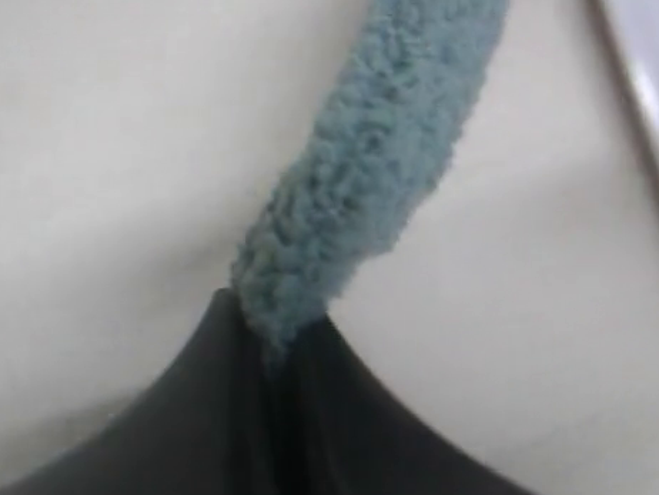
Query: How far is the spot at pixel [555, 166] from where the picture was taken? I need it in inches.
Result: 8.9
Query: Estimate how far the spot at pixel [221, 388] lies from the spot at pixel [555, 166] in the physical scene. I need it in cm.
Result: 17.0
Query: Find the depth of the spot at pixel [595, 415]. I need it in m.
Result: 0.224
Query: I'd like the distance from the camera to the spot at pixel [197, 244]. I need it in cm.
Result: 20.6
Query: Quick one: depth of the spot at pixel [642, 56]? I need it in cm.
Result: 22.9
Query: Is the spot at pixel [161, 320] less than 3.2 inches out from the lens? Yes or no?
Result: No.
